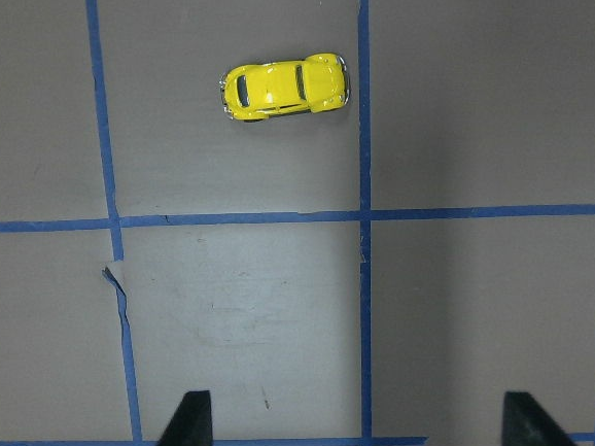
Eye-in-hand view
Operator: To line the hand up with the yellow beetle car, how far left or right, and how far up or down (cm)? Round it.
Robot: 2 cm left, 16 cm up.
Operator: How much further along its pointing direction must the tool tip go to reach the level of the yellow beetle car (cm)? Round it.
Robot: About 26 cm.
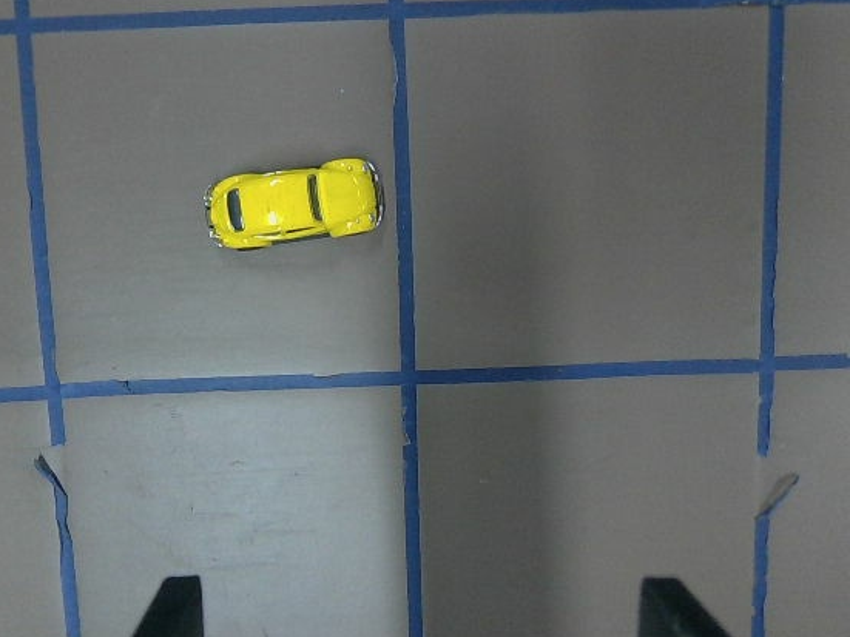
Operator: To line the hand up with the yellow beetle car, how far left or right, and how far up or down (cm)? Round it.
Robot: 8 cm left, 11 cm up.
Operator: How much further along its pointing direction must the tool tip go to reach the level of the yellow beetle car (cm)? Round it.
Robot: About 29 cm.
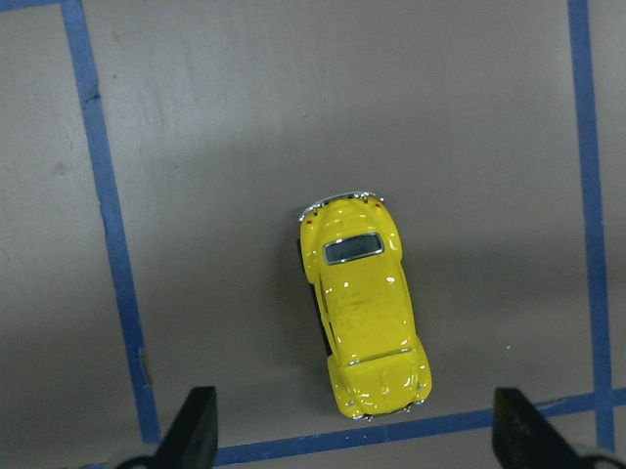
Operator: How much further along its pointing direction must the tool tip go to reach the level of the yellow beetle car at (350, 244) (cm)? Round it.
Robot: About 4 cm.
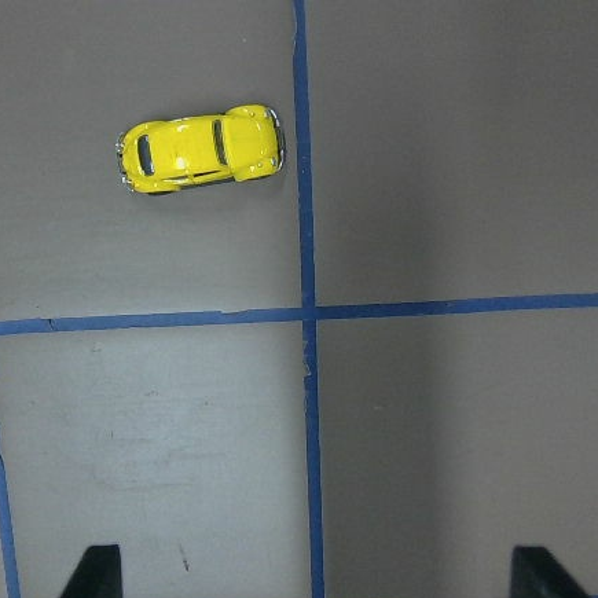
Operator: How much further along its pointing direction must the tool tip go to reach the level of the yellow beetle car (cm)? Round it.
Robot: About 28 cm.
